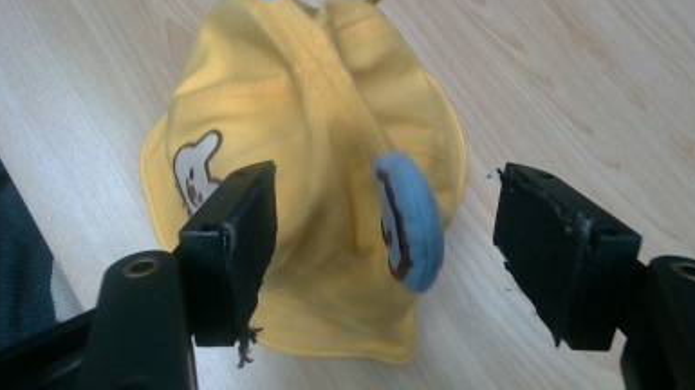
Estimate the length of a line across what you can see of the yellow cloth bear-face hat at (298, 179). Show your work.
Physical size ~ 17.5 cm
Edges: (255, 325), (353, 0)
Size in the image = sqrt((353 - 255)**2 + (325 - 0)**2) = 339 px
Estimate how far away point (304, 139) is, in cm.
14.6
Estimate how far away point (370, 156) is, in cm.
13.4
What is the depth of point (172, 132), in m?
0.183
